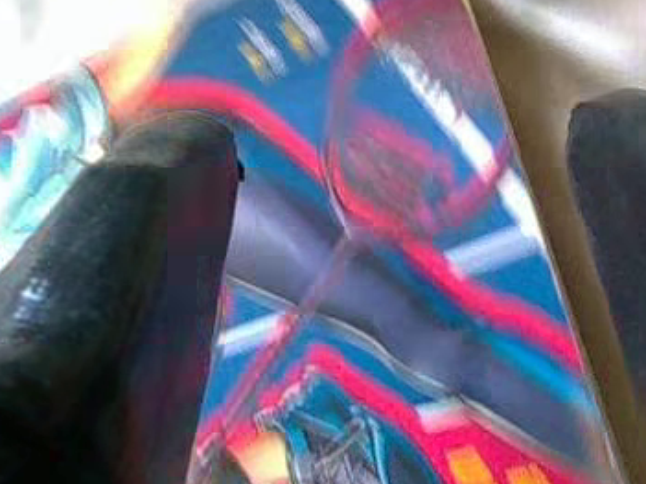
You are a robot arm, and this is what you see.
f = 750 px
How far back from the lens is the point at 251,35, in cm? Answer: 16.3 cm
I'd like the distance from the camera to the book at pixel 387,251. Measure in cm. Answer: 14.1 cm
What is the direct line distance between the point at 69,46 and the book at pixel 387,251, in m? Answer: 0.120 m
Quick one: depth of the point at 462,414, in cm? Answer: 13.0 cm
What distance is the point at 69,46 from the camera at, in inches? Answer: 8.2 in
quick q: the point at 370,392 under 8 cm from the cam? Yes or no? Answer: No
